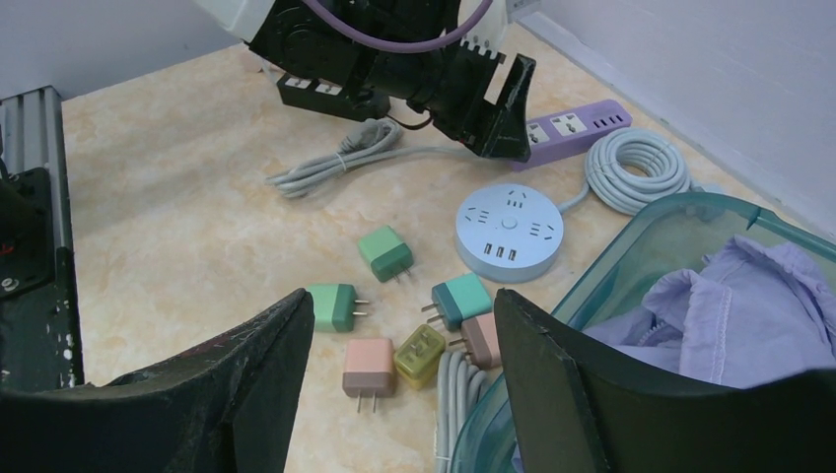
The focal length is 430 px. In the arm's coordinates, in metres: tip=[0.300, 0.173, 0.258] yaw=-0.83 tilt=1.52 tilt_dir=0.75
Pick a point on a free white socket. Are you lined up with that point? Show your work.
Free white socket: at (509, 221)
Going straight down, the gripper lands at: (420, 448)
Offset right in the picture ≈ 0.091 m
Offset up in the picture ≈ 0.204 m
Picture right, in the arm's axes = (cos(yaw), sin(yaw)) = (cos(-0.83), sin(-0.83)) = (0.675, -0.738)
Picture up, in the arm's axes = (-sin(yaw), cos(yaw)) = (0.738, 0.675)
Move = offset right × picture right + offset up × picture up = 0.091 × (0.675, -0.738) + 0.204 × (0.738, 0.675) = (0.212, 0.071) m
New position = tip + move = (0.300, 0.173) + (0.212, 0.071) = (0.512, 0.244) m
Length of the move = √(0.212² + 0.071²) = 0.224 m
Lined up (within 0.02 m)? 0.224 ≥ 0.02, so no
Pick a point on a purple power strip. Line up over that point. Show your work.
Purple power strip: at (564, 133)
Going straight down, the gripper lands at: (420, 448)
Offset right in the picture ≈ 0.171 m
Offset up in the picture ≈ 0.330 m
Picture right, in the arm's axes = (cos(yaw), sin(yaw)) = (cos(-0.83), sin(-0.83)) = (0.675, -0.738)
Picture up, in the arm's axes = (-sin(yaw), cos(yaw)) = (0.738, 0.675)
Move = offset right × picture right + offset up × picture up = 0.171 × (0.675, -0.738) + 0.330 × (0.738, 0.675) = (0.359, 0.097) m
New position = tip + move = (0.300, 0.173) + (0.359, 0.097) = (0.659, 0.270) m
Length of the move = √(0.359² + 0.097²) = 0.372 m
Lined up already (within 0.02 m)? 0.372 ≥ 0.02, so no
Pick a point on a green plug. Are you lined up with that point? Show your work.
Green plug: at (384, 250)
Going straight down, the gripper lands at: (420, 448)
Offset right in the picture ≈ -0.035 m
Offset up in the picture ≈ 0.174 m
Picture right, in the arm's axes = (cos(yaw), sin(yaw)) = (cos(-0.83), sin(-0.83)) = (0.675, -0.738)
Picture up, in the arm's axes = (-sin(yaw), cos(yaw)) = (0.738, 0.675)
Move = offset right × picture right + offset up × picture up = -0.035 × (0.675, -0.738) + 0.174 × (0.738, 0.675) = (0.105, 0.143) m
New position = tip + move = (0.300, 0.173) + (0.105, 0.143) = (0.405, 0.316) m
Length of the move = √(0.105² + 0.143²) = 0.177 m
Lined up (within 0.02 m)? 0.177 ≥ 0.02, so no
